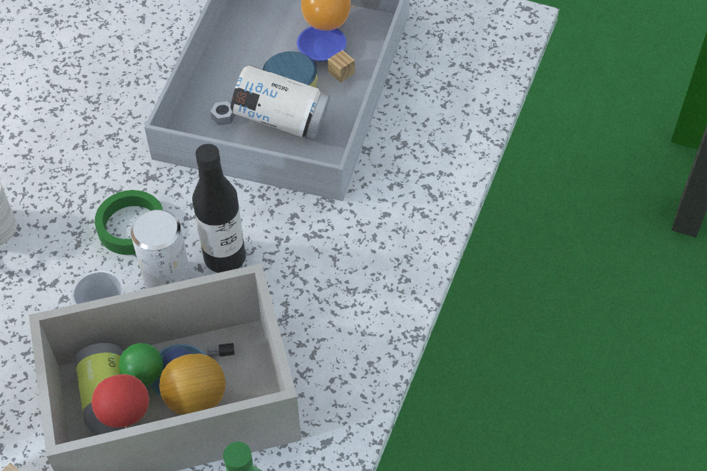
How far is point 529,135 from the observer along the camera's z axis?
2.671 m

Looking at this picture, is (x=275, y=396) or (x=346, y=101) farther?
(x=346, y=101)

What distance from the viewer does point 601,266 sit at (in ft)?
8.095

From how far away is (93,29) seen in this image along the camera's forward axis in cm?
195.9

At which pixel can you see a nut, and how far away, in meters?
(221,109), 1.843 meters

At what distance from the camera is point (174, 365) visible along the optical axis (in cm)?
148.5

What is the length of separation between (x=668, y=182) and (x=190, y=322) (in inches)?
53.85

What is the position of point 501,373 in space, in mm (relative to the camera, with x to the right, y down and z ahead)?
(289, 269, 2323)

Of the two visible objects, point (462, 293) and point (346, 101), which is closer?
point (346, 101)

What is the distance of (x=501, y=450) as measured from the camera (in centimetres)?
222.9

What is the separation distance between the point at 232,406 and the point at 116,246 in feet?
1.225

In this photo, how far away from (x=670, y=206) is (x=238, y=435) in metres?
1.392

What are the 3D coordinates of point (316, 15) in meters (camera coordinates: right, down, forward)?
(-0.058, -0.345, 1.871)

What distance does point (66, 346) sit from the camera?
5.115 feet

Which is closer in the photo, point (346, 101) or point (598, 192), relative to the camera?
point (346, 101)

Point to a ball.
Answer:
[141,363]

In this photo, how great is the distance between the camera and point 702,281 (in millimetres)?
2443

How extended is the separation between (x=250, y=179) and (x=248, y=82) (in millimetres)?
142

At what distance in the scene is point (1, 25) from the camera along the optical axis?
196.7 centimetres
